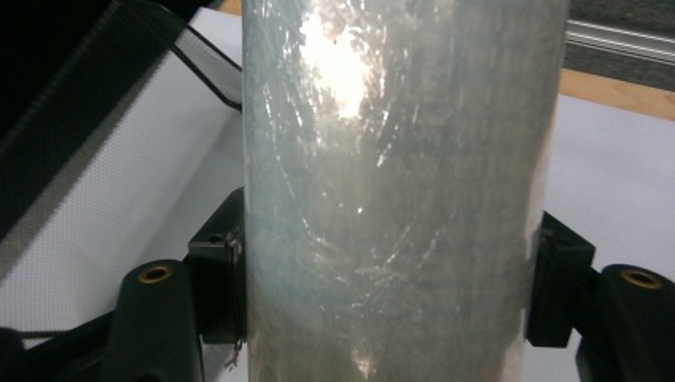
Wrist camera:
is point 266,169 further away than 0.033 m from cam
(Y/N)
Y
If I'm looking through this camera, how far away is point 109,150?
0.418 m
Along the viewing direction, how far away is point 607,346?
0.060 m
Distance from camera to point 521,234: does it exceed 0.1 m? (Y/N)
N
